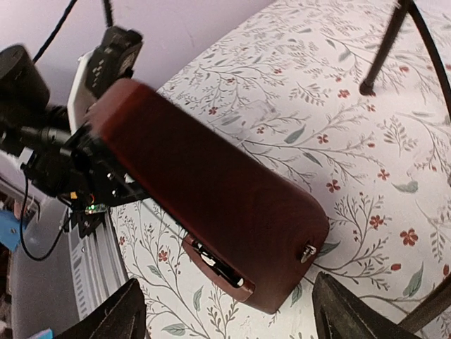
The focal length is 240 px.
[request] What's the spacing between the jaw tips and the tripod leg at pixel (365, 91)?
[reply] 27.8 cm
